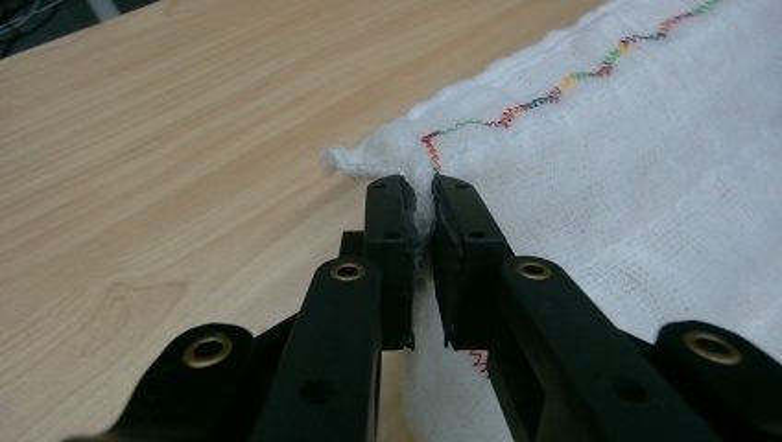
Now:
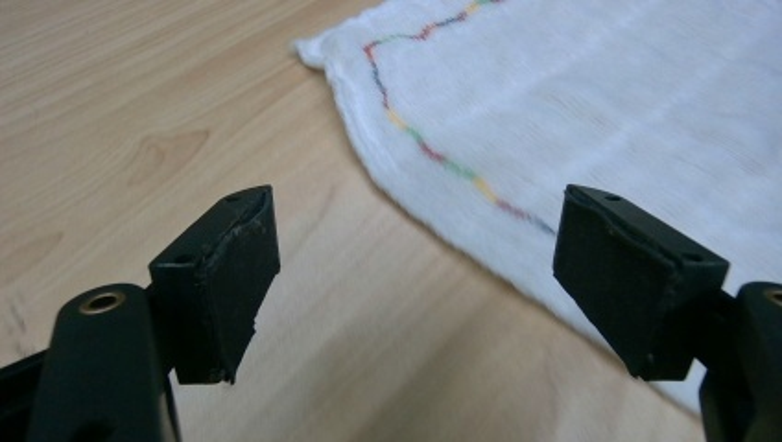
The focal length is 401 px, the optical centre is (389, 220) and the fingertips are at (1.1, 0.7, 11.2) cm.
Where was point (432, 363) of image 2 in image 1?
out of view
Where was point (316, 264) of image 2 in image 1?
out of view
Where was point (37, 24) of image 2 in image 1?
[24, 117]
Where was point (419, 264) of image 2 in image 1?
out of view
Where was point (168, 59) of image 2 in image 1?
[156, 174]
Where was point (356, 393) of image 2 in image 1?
out of view
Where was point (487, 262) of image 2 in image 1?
out of view
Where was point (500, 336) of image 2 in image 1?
out of view
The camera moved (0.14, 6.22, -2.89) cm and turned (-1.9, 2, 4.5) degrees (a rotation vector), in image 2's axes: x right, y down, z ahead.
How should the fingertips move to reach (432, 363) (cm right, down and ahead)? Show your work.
Match in image 1: out of view, so can't triangulate
Depth ≈ 12.4 cm
Right of the camera = (x - centre x) * depth / focal length = (432 - 389) * 12.4 / 401 = 1.3 cm
Down from the camera = (y - centre y) * depth / focal length = (363 - 220) * 12.4 / 401 = 4.4 cm
From the fingertips = (right, down, depth) - fingertips = (1.3, 4.4, 12.4) - (1.1, 0.7, 11.2) = (0.2, 3.7, 1.2) cm
Would the fingertips close on that exact spot? no
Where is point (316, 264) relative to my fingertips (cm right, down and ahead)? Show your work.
Match in image 1: out of view, so can't triangulate
Depth ≈ 14.1 cm
Right of the camera = (x - centre x) * depth / focal length = (316 - 389) * 14.1 / 401 = -2.6 cm
Down from the camera = (y - centre y) * depth / focal length = (264 - 220) * 14.1 / 401 = 1.5 cm
From the fingertips = (right, down, depth) - fingertips = (-2.6, 1.5, 14.1) - (1.1, 0.7, 11.2) = (-3.7, 0.8, 2.9) cm
Would the fingertips close on that exact spot? no
